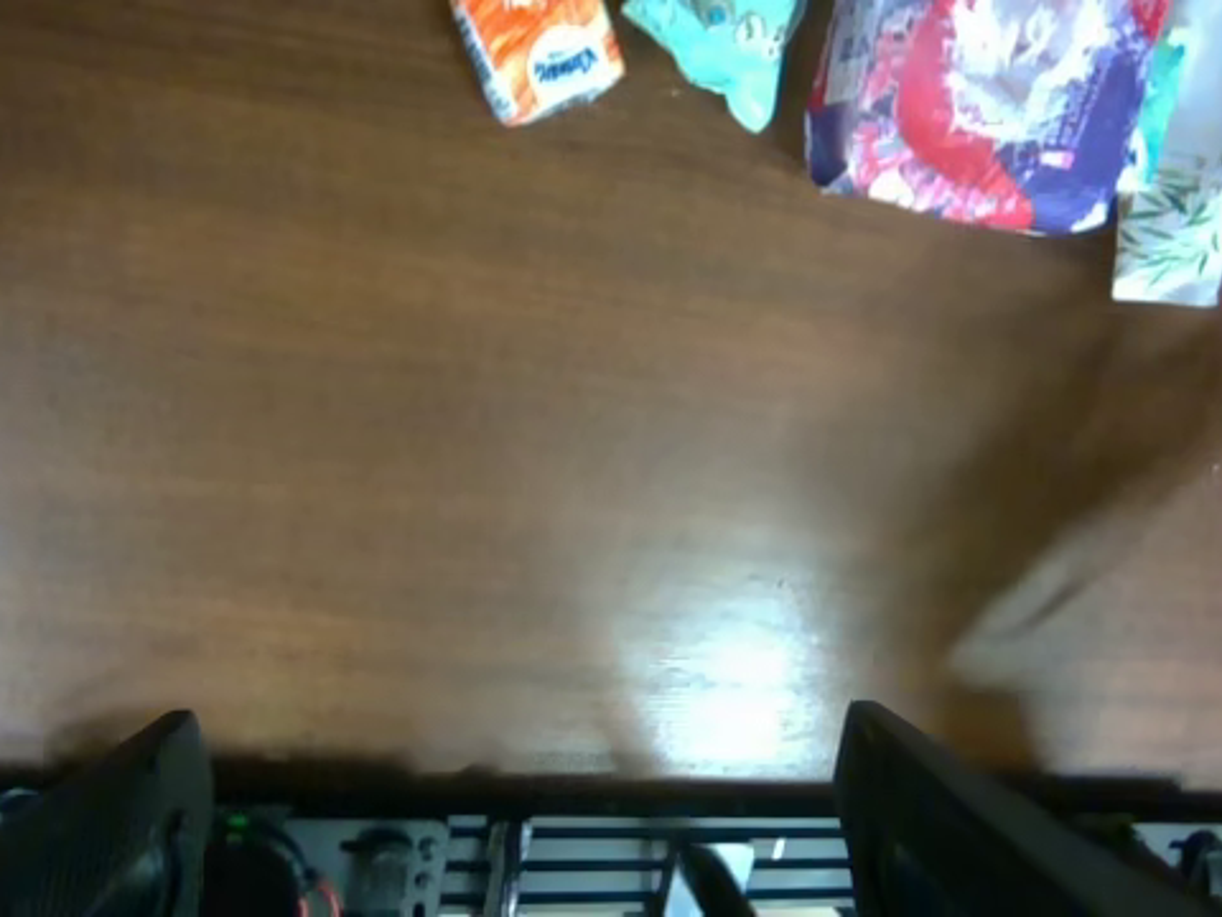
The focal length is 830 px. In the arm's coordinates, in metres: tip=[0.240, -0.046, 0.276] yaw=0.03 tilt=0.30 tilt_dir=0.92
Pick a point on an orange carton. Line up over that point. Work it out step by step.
Orange carton: pixel (540, 42)
Going straight down, the gripper lands at: (401, 394)
Error right in the image: about 0.056 m
Error up in the image: about 0.143 m
Image right, in the arm's axes = (cos(yaw), sin(yaw)) = (cos(0.03), sin(0.03)) = (1.000, 0.030)
Image up, in the arm's axes = (-sin(yaw), cos(yaw)) = (-0.030, 1.000)
Move = error right * image right + error up * image up = 0.056 * (1.000, 0.030) + 0.143 * (-0.030, 1.000) = (0.052, 0.145) m
Target = tip + move = (0.240, -0.046) + (0.052, 0.145) = (0.292, 0.099) m
Length of the move = sqrt(0.052^2 + 0.145^2) = 0.154 m
Already lined up (within 0.02 m)? 0.154 >= 0.02, so no
